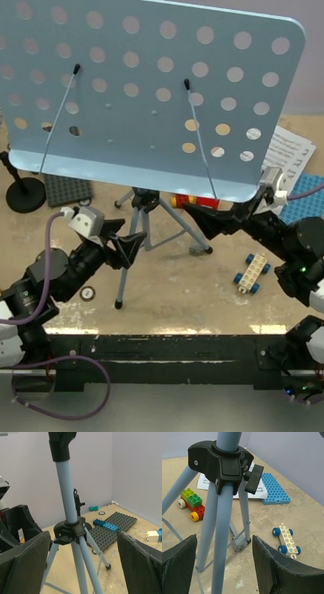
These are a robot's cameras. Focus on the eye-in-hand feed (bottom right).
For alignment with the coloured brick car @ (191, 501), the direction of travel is left.
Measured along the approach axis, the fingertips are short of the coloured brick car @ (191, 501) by 22.4 centimeters.
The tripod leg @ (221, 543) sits 1.1 centimeters from the gripper's fingertips.
